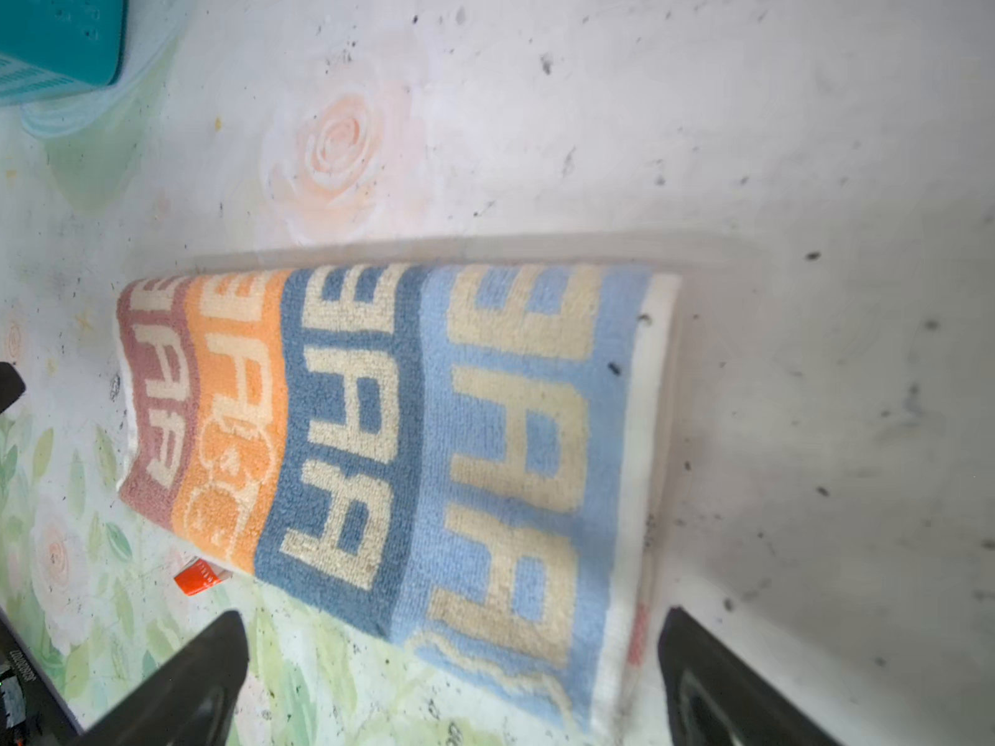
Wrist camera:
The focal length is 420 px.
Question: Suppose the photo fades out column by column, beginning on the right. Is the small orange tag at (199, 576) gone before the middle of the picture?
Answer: no

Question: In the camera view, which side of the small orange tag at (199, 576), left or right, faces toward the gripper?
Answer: right

